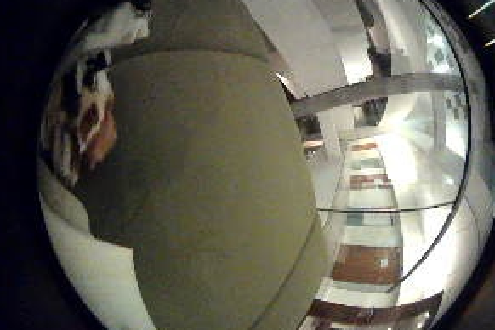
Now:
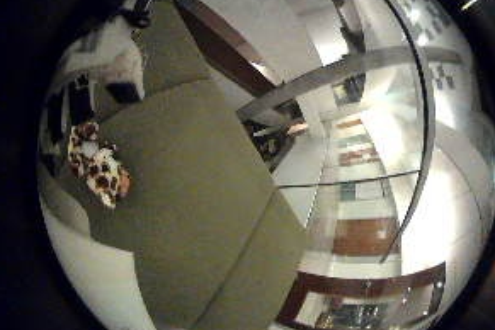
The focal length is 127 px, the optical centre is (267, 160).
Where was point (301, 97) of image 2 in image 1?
[322, 113]
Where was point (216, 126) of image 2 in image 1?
[277, 122]
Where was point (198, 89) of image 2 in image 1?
[260, 68]
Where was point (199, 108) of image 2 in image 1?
[262, 91]
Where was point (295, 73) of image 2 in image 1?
[318, 89]
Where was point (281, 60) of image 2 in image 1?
[307, 73]
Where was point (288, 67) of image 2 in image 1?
[312, 82]
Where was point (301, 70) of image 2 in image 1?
[326, 87]
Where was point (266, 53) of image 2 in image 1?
[293, 65]
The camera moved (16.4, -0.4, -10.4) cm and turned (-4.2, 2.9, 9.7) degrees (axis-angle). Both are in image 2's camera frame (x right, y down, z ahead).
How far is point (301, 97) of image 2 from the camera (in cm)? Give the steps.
Match in image 1: (322, 113)
Lens distortion: too large to triangulate
Depth ≈ 455.8 cm
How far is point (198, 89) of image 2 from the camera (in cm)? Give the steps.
Match in image 1: (260, 68)
Lens distortion: too large to triangulate
Depth ≈ 36.3 cm
